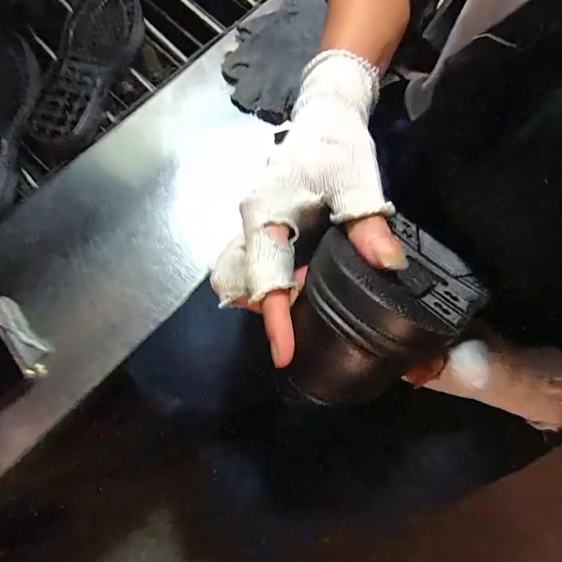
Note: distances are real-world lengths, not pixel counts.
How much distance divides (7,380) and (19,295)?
0.292 ft

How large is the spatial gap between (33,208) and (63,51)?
0.779 ft

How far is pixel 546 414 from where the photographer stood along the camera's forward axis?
0.313 m

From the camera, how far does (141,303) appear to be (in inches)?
16.48

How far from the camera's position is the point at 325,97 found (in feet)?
0.817

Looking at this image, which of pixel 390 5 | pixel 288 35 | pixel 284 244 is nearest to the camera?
pixel 284 244

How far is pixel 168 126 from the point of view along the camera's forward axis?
1.478 ft

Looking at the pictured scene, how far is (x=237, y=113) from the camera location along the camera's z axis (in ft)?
1.529

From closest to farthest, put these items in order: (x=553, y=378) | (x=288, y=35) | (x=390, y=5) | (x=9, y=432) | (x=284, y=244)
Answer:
(x=284, y=244) → (x=390, y=5) → (x=553, y=378) → (x=9, y=432) → (x=288, y=35)

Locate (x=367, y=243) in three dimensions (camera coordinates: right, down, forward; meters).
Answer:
(0.045, -0.021, 0.205)

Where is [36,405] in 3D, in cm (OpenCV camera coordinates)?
(-25.5, 12.8, 39.8)

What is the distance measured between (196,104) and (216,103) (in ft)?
0.082

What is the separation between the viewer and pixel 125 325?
41.4 centimetres

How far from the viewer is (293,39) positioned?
45.7 cm

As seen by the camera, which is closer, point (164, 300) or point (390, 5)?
point (390, 5)

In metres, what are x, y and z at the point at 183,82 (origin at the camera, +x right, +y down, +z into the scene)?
(-0.122, -0.250, 0.466)

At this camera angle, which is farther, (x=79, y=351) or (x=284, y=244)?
(x=79, y=351)

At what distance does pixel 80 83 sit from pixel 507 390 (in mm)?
587

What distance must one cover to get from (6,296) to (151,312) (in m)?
0.158

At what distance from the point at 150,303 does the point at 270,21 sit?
1.192 ft

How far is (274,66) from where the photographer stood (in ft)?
1.494

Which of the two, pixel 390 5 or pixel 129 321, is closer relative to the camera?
pixel 390 5

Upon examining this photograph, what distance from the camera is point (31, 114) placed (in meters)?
0.462
